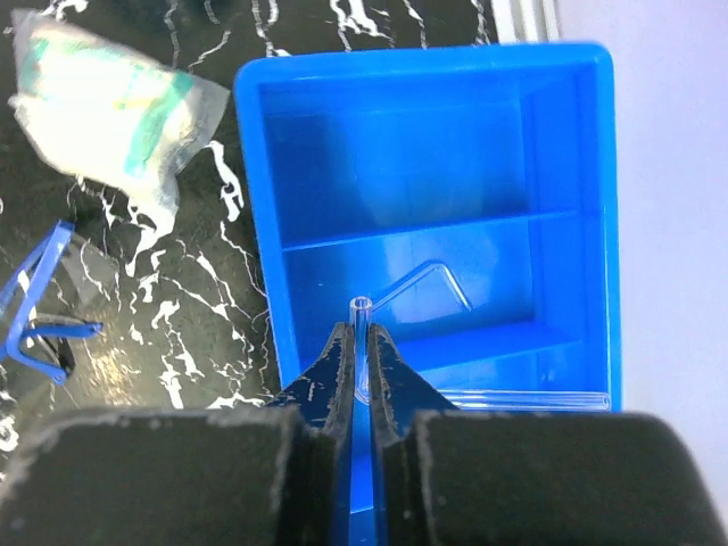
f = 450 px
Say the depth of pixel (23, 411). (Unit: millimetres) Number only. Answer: 285
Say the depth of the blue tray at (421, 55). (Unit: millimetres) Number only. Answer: 220
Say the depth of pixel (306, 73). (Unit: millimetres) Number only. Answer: 211
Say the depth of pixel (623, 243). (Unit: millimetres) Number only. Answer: 346
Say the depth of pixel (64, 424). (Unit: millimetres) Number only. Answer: 34
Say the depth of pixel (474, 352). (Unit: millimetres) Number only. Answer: 294
